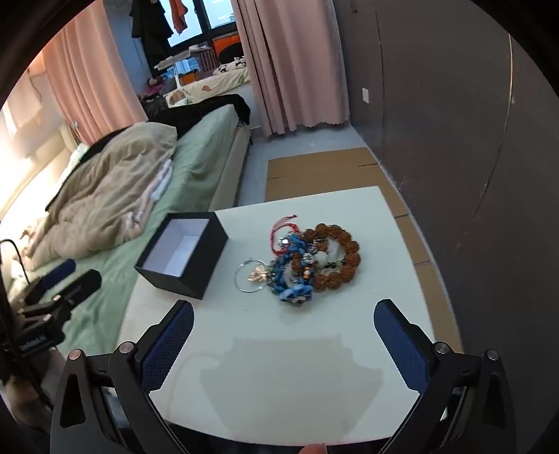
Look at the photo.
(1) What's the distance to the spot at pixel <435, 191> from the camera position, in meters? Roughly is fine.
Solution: 0.61 meters.
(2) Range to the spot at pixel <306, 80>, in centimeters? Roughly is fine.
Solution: 122 centimeters.
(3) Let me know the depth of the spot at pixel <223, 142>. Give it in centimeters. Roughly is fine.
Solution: 90 centimeters.
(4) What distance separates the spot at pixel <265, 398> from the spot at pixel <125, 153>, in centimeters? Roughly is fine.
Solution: 80 centimeters.
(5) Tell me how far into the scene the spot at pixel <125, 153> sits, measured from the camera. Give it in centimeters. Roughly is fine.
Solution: 56 centimeters.
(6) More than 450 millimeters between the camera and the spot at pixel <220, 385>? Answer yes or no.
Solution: No.
